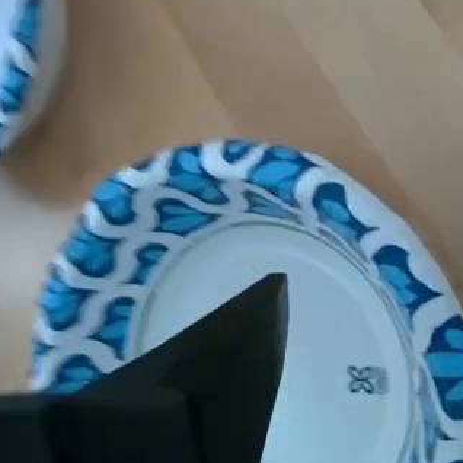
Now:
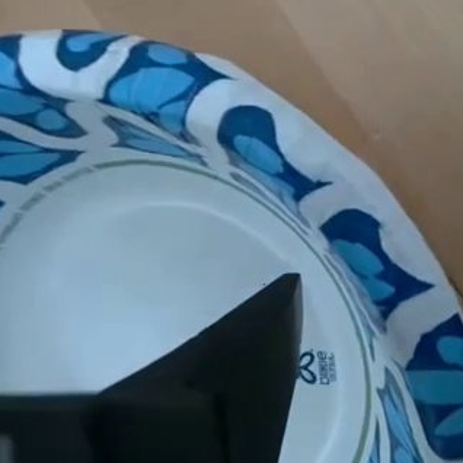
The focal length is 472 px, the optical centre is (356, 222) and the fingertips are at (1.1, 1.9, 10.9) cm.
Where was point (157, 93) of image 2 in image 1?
[277, 176]
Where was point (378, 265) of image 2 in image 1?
[406, 279]
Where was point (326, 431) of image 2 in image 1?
[380, 432]
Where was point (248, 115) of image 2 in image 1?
[330, 187]
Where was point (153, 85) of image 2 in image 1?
[275, 171]
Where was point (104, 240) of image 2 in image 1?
[228, 274]
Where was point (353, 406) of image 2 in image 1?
[400, 411]
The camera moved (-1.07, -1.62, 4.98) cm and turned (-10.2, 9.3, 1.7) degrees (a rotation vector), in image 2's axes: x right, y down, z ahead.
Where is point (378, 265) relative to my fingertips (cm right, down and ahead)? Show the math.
In image 1: (406, 279)
Lens distortion: small
With the camera's turn undone = (406, 279) rotated by (10.2, -9.3, -1.7) degrees = (329, 194)
Shift in y = 194 - 265 = -71 px
Pixels from centre = 194 - 222 = -28 px
Depth = (focal length × move down - pixels from centre × move ahead) / shift = (472 × (-1.62) - (-28) × 4.98) / (-71) = (-764.64 - (-139.44)) / (-71) = -625.2 / (-71) = 8.8 cm
Right of the camera = (x - centre x) × depth / focal length = (378 - 356) × 8.8 / 472 = 0.4 cm
Down from the camera = (y - centre y) × depth / focal length = (265 - 222) × 8.8 / 472 = 0.8 cm
From the fingertips = (right, down, depth) - fingertips = (0.4, 0.8, 8.8) - (1.1, 1.9, 10.9) = (-0.7, -1.1, -2.1) cm
Is that point where the fingertips would close? maybe
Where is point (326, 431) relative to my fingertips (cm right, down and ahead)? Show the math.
In image 1: (380, 432)
Lens distortion: small
With the camera's turn undone = (380, 432) rotated by (10.2, -9.3, -1.7) degrees = (309, 339)
Shift in y = 339 - 431 = -92 px
Pixels from centre = 339 - 222 = 117 px
Depth = (focal length × move down - pixels from centre × move ahead) / shift = (472 × (-1.62) - 117 × 4.98) / (-92) = (-764.64 - 582.66) / (-92) = -1347.3 / (-92) = 14.6 cm
Right of the camera = (x - centre x) × depth / focal length = (326 - 356) × 14.6 / 472 = -0.9 cm
Down from the camera = (y - centre y) × depth / focal length = (431 - 222) × 14.6 / 472 = 6.5 cm
From the fingertips = (right, down, depth) - fingertips = (-0.9, 6.5, 14.6) - (1.1, 1.9, 10.9) = (-2.0, 4.6, 3.7) cm
Is that point where the fingertips would close? no
